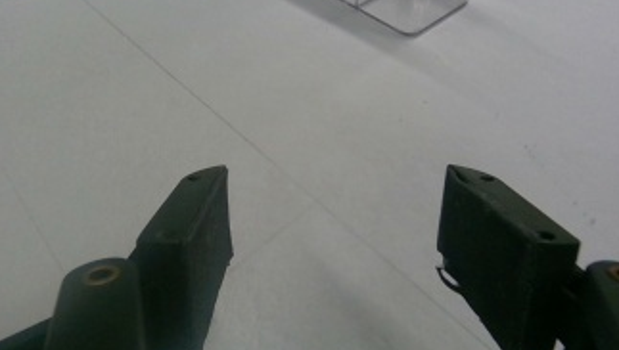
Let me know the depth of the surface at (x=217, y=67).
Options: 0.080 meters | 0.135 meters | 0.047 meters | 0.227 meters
0.227 meters
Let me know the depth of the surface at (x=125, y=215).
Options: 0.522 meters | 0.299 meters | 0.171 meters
0.171 meters
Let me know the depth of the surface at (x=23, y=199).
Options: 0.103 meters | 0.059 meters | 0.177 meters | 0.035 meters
0.177 meters
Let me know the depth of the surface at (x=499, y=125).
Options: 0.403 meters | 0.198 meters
0.198 meters
